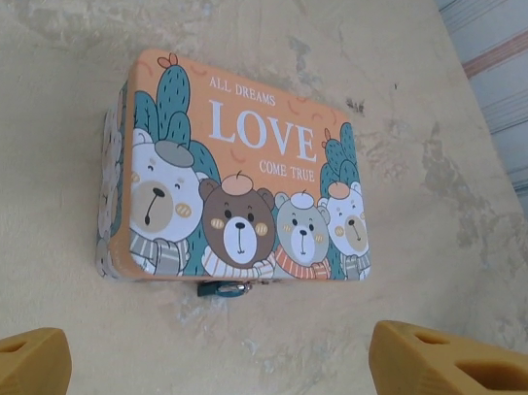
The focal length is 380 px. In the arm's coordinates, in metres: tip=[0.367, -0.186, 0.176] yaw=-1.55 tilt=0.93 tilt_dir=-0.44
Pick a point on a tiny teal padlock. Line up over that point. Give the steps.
Tiny teal padlock: pixel (222, 288)
Where the gripper would land: (81, 342)
Offset right in the image ≈ 0.080 m
Offset up in the image ≈ 0.034 m
Image right, in the arm's axes = (cos(yaw), sin(yaw)) = (cos(-1.55), sin(-1.55)) = (0.021, -1.000)
Image up, in the arm's axes = (-sin(yaw), cos(yaw)) = (1.000, 0.021)
Move = offset right · image right + offset up · image up = 0.080 · (0.021, -1.000) + 0.034 · (1.000, 0.021) = (0.036, -0.079) m
Target = tip + move = (0.367, -0.186) + (0.036, -0.079) = (0.403, -0.265) m
Length of the move = √(0.036² + (-0.079)²) = 0.087 m
Lined up to begin with (within 0.02 m)? 0.087 ≥ 0.02, so no
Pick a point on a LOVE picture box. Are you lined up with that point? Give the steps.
LOVE picture box: pixel (236, 171)
Where the gripper would land: (81, 342)
Offset right in the image ≈ 0.063 m
Offset up in the image ≈ 0.096 m
Image right, in the arm's axes = (cos(yaw), sin(yaw)) = (cos(-1.55), sin(-1.55)) = (0.021, -1.000)
Image up, in the arm's axes = (-sin(yaw), cos(yaw)) = (1.000, 0.021)
Move = offset right · image right + offset up · image up = 0.063 · (0.021, -1.000) + 0.096 · (1.000, 0.021) = (0.097, -0.061) m
Target = tip + move = (0.367, -0.186) + (0.097, -0.061) = (0.464, -0.247) m
Length of the move = √(0.097² + (-0.061)²) = 0.115 m
Lined up (within 0.02 m)? 0.115 ≥ 0.02, so no
